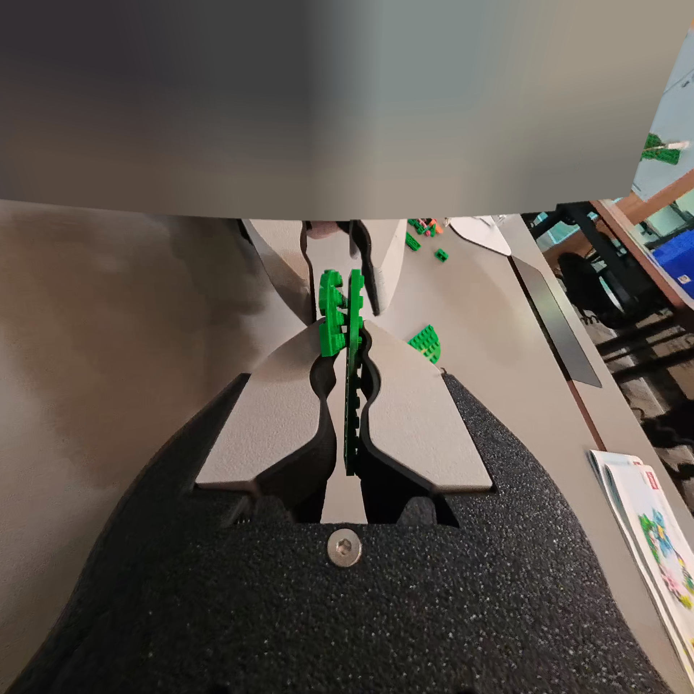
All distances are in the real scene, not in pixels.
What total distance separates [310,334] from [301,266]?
0.03 metres

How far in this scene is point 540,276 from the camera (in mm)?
574

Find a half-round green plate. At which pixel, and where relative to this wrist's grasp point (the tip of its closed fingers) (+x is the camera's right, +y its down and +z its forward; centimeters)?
[426, 343], offset (7.6, 0.7, 13.8)

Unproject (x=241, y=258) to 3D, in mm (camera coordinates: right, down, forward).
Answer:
(-81, -68, 224)

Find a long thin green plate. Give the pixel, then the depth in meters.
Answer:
[351,394], 0.113 meters

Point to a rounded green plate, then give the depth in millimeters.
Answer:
[330,315], 100 millimeters

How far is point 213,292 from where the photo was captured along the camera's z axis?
198 millimetres

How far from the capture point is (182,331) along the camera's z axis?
0.17 metres

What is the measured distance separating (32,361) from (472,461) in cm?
18.8

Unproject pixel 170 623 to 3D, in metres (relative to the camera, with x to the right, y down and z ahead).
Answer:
(-0.025, 0.039, 0.041)

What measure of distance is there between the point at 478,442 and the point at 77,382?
17.4 cm

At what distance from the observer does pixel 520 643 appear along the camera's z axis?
0.131 feet

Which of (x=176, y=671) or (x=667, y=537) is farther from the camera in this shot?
(x=667, y=537)

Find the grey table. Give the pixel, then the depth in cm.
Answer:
(469, 338), 33.3 cm

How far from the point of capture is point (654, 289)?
133.1 centimetres

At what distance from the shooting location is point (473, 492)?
2.45 inches

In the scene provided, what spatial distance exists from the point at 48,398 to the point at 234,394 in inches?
4.38

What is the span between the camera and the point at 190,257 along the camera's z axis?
0.20 m

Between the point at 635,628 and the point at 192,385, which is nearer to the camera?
the point at 192,385

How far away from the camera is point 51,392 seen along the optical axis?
13.2 centimetres

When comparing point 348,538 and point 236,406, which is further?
point 236,406
